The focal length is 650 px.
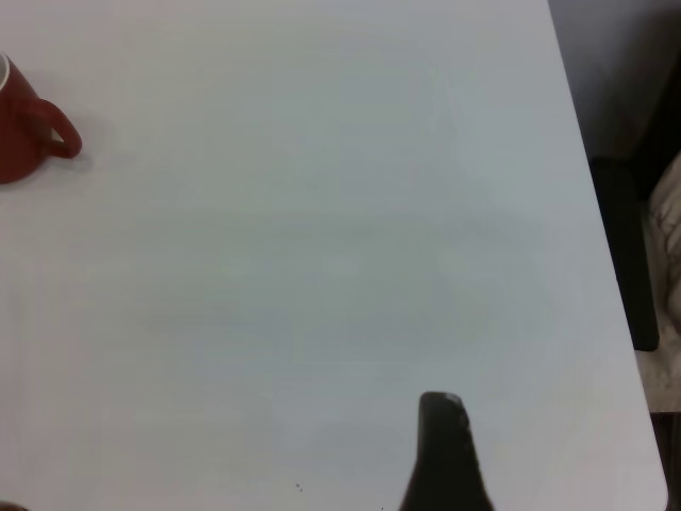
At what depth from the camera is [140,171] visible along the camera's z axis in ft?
1.892

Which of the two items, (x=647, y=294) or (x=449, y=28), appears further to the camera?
(x=647, y=294)

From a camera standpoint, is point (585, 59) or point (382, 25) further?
point (585, 59)

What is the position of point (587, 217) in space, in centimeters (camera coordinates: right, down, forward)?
(21.5, -3.7, 55.5)

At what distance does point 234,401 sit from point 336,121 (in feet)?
0.907

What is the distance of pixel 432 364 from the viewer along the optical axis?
49.2cm

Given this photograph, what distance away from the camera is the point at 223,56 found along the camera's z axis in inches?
25.35

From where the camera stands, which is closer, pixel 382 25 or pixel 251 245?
pixel 251 245

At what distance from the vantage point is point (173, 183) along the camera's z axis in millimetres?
571

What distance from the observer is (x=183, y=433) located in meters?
0.467

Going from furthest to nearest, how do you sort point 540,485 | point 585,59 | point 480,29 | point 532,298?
point 585,59 → point 480,29 → point 532,298 → point 540,485

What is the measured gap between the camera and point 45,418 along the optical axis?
47.2cm

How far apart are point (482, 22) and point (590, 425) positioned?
16.25 inches

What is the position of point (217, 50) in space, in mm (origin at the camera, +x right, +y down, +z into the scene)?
(-116, -210, 648)

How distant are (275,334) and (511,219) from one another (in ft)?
0.733

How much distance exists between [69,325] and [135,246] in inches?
3.20

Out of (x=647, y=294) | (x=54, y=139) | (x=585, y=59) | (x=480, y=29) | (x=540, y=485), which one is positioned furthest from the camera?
(x=585, y=59)

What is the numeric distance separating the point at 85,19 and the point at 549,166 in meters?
0.482

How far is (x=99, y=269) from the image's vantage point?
53.0 cm

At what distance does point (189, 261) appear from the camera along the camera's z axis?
0.534 m

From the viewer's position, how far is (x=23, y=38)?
65.5 centimetres

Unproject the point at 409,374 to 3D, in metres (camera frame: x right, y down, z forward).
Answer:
(0.056, 0.085, 0.488)

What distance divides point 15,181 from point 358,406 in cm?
35.6
